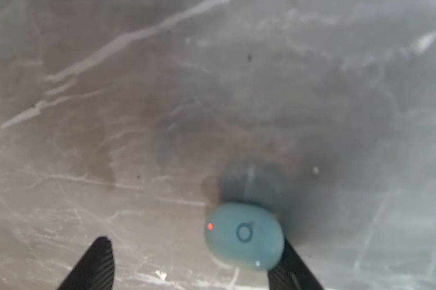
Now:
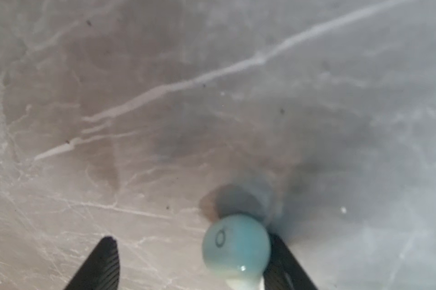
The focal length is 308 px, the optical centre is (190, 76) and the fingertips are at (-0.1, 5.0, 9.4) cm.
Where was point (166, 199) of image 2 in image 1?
[137, 167]
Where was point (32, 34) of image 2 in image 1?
out of view
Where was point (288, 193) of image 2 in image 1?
[259, 153]
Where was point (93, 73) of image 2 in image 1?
[53, 23]
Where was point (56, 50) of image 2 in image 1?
out of view
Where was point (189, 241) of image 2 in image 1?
[162, 213]
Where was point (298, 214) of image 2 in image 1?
[271, 177]
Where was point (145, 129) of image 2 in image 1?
[110, 87]
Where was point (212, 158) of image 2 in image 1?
[180, 117]
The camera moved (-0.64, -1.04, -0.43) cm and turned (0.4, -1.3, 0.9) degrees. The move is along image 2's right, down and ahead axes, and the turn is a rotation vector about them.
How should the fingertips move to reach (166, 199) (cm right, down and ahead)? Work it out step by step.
Match in image 1: (137, 167)
Lens distortion: small, but non-square pixels can throw off triangulation
Estimated depth ~ 10.2 cm
Right of the camera ~ -0.8 cm
Down from the camera ~ 3.8 cm
From the fingertips = (right, down, depth) - fingertips = (-0.8, 3.8, 10.2) - (-0.1, 5.0, 9.4) = (-0.7, -1.2, 0.8) cm
Would closing now pinch that exact spot? maybe
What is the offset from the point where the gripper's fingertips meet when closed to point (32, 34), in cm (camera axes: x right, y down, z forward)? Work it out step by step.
Match in image 1: out of view, so can't triangulate
Estimated depth ~ 8.0 cm
Right of the camera = (x - centre x) * depth / focal length = (32 - 190) * 8.0 / 308 = -4.1 cm
Down from the camera = (y - centre y) * depth / focal length = (34 - 76) * 8.0 / 308 = -1.1 cm
From the fingertips = (right, down, depth) - fingertips = (-4.1, -1.1, 8.0) - (-0.1, 5.0, 9.4) = (-4.0, -6.1, -1.4) cm
Would closing now pinch that exact spot? no
